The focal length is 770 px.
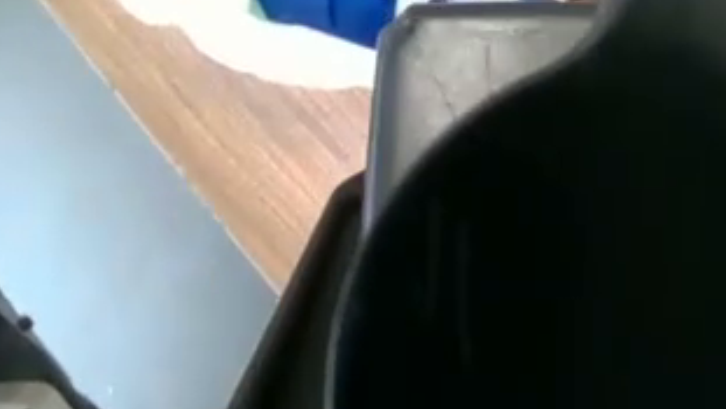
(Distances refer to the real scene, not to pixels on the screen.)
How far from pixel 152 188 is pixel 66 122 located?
0.25 meters

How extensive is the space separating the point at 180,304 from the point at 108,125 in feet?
1.28

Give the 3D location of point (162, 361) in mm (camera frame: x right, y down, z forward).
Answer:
(-345, 272, 1353)

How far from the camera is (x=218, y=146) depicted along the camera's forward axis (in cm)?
54.5

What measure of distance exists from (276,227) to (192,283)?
90.6 cm

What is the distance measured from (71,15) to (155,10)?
0.16 metres

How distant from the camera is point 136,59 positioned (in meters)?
0.59

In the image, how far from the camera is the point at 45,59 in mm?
1601

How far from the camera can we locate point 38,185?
1.52 meters

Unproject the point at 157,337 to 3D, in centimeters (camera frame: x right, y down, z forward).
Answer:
(-35.6, 23.3, 136.8)

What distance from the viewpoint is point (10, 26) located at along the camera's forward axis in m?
1.65

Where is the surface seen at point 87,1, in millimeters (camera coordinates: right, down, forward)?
(-213, -158, 623)

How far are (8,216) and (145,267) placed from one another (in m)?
0.32

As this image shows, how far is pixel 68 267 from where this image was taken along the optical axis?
1.46 meters

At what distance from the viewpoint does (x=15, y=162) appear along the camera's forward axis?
5.094 ft

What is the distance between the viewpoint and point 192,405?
1315 mm

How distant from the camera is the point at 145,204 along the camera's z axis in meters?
1.44

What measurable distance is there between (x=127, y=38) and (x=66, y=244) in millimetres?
968
